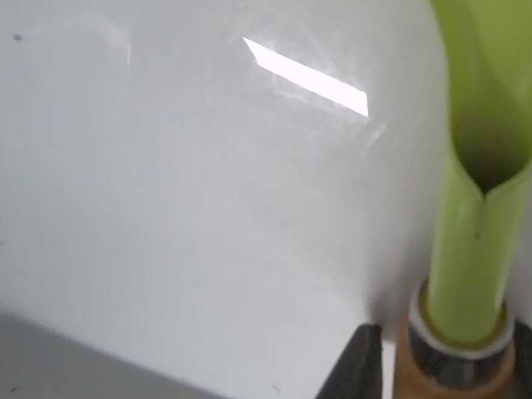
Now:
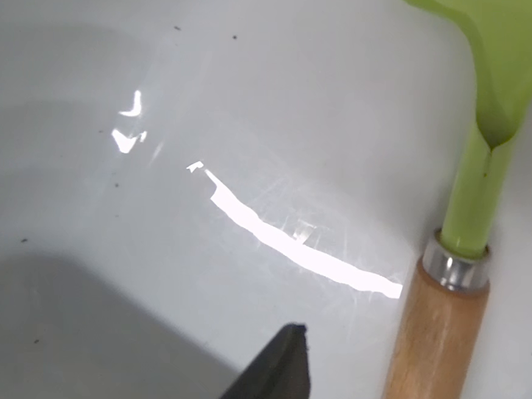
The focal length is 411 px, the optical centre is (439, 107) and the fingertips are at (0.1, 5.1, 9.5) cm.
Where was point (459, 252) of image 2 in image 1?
[453, 341]
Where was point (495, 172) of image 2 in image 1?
[495, 229]
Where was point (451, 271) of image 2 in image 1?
[445, 364]
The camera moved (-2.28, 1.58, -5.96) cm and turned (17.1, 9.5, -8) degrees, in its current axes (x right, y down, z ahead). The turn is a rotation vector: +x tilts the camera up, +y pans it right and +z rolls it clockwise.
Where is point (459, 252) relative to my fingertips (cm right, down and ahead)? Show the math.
In image 1: (453, 341)
Lens distortion: small
Corrected for the turn = (453, 341) rotated by (-17.1, -9.5, 8) degrees = (326, 545)
Parallax in y = 545 - 252 = 293 px
Pixels from centre = 545 - 107 = 438 px
Depth = (focal length · move down - pixels from centre · move ahead) / parallax = (411 · 1.58 - 438 · (-5.96)) / 293 = (649.38 - (-2610.48)) / 293 = 3259.86 / 293 = 11.1 cm
Right of the camera ≈ 0.5 cm
Down from the camera ≈ 3.7 cm
Offset = (right, down, depth) - fingertips = (0.5, 3.7, 11.1) - (0.1, 5.1, 9.5) = (0.4, -1.4, 1.6) cm
If I closed now, would that point be between the fingertips? no
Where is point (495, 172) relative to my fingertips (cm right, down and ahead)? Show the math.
In image 1: (495, 229)
Lens distortion: small
Corrected for the turn = (495, 229) rotated by (-17.1, -9.5, 8) degrees = (400, 382)
Parallax in y = 382 - 172 = 210 px
Pixels from centre = 382 - 107 = 275 px
Depth = (focal length · move down - pixels from centre · move ahead) / parallax = (411 · 1.58 - 275 · (-5.96)) / 210 = (649.38 - (-1639)) / 210 = 2288.38 / 210 = 10.9 cm
Right of the camera = (x - centre x) · depth / focal length = (495 - 439) · 10.9 / 411 = 1.5 cm
Down from the camera = (y - centre y) · depth / focal length = (172 - 107) · 10.9 / 411 = 1.7 cm
Offset = (right, down, depth) - fingertips = (1.5, 1.7, 10.9) - (0.1, 5.1, 9.5) = (1.4, -3.4, 1.4) cm
If I closed now, would that point be between the fingertips? no
